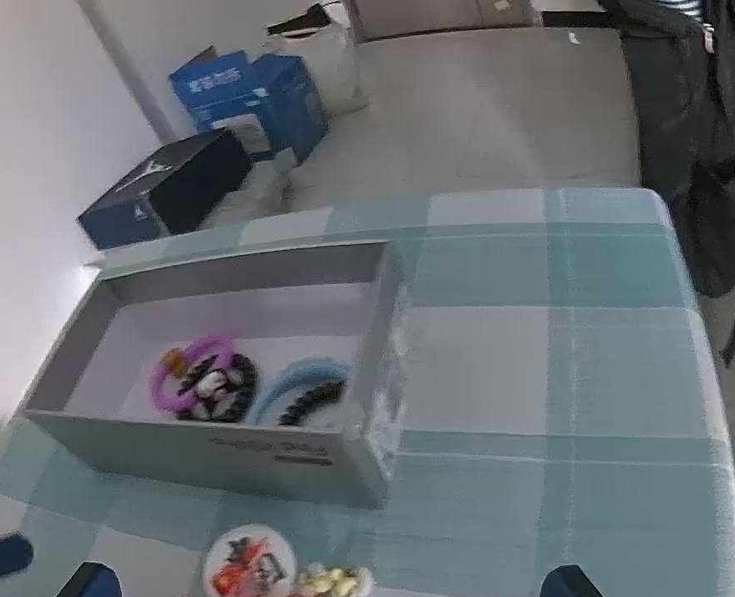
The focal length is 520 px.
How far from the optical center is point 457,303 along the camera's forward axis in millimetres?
270

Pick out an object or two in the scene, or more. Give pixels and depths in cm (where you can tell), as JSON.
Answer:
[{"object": "light blue bracelet", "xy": [295, 376]}, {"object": "teal checked tablecloth", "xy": [554, 510], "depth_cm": 17.7}, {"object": "grey tray", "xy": [228, 464], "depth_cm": 19.6}, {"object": "white round badge", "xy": [249, 560], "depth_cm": 18.9}, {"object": "black bead bracelet", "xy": [228, 389]}, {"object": "pink bracelet", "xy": [186, 368]}]

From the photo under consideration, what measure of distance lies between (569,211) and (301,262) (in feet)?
0.56

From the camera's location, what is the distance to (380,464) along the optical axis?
0.19 meters

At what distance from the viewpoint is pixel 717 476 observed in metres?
0.16

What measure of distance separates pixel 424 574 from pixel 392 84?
182.1cm

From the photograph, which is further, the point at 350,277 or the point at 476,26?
the point at 476,26

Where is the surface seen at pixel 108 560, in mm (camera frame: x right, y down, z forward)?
(-132, 127, 211)

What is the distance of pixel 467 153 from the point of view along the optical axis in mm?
1255

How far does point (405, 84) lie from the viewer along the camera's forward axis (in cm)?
172.2

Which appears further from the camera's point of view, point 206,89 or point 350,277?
point 206,89

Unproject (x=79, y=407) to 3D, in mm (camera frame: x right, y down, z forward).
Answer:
(-163, 55, 254)

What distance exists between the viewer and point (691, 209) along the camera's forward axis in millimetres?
380

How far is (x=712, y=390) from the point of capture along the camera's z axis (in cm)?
19.1

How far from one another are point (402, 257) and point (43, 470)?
262mm

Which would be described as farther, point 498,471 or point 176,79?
point 176,79

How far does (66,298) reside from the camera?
1.03 meters

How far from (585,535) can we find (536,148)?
1.19 meters
